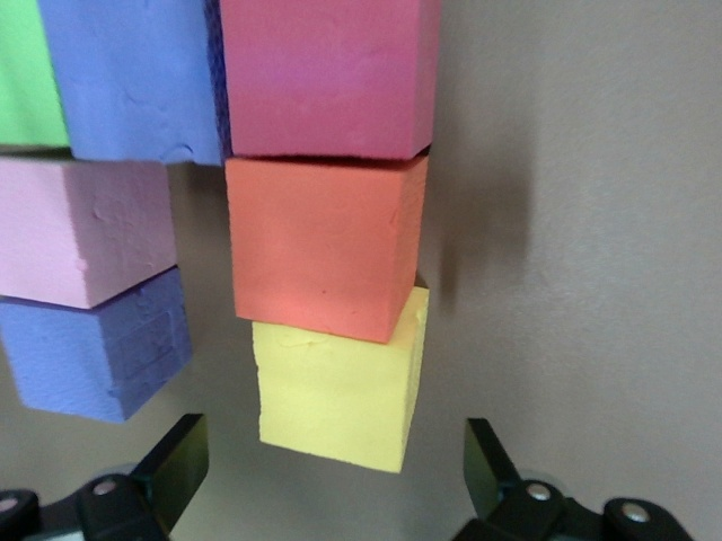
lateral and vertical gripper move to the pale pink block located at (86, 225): Left by 10.2 cm and up by 8.1 cm
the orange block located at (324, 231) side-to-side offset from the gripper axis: Left by 0.3 cm
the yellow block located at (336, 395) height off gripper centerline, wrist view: Up by 1.5 cm
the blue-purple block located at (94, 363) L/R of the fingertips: Left
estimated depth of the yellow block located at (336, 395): 17.0 cm
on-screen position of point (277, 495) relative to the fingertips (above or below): Below
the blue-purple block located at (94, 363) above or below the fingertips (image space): Above
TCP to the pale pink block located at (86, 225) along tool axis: 1.8 cm
